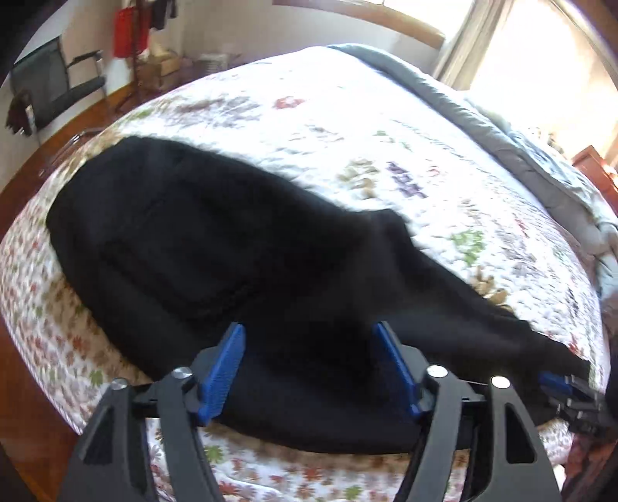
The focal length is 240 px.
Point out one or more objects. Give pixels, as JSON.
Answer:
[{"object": "stand", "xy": [136, 55]}]

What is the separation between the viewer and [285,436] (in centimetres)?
11.8

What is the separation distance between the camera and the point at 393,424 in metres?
0.132

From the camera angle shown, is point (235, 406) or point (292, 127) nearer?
point (235, 406)

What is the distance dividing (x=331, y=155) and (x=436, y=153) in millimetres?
341

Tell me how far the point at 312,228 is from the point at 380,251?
5.5 cm

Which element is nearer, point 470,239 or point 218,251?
point 218,251

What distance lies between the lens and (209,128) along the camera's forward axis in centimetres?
28.3

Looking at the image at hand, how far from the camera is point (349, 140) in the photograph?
341 millimetres

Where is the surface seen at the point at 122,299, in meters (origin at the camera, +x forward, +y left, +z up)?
(0.126, 0.129, -0.025)

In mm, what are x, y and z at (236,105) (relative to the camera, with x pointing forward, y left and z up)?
(340, 129, 279)

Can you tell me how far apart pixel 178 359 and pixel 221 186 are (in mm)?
123

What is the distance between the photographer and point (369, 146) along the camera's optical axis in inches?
13.77

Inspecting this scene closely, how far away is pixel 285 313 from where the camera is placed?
152mm

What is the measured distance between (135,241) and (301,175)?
18.8cm

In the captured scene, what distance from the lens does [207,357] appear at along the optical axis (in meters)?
0.083

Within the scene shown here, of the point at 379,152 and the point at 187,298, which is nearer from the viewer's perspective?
the point at 187,298

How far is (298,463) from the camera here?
0.384 ft
